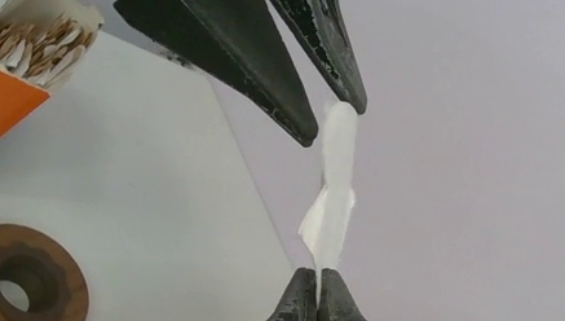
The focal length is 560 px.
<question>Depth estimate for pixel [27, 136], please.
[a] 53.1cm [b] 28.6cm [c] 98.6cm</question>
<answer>[a]</answer>
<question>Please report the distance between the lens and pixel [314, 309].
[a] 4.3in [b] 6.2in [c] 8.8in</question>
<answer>[a]</answer>
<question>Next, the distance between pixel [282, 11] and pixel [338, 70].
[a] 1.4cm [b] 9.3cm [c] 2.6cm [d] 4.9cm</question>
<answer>[c]</answer>
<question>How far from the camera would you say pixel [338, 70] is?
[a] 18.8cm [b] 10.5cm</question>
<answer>[a]</answer>
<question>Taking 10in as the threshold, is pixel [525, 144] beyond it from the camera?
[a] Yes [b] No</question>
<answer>[a]</answer>
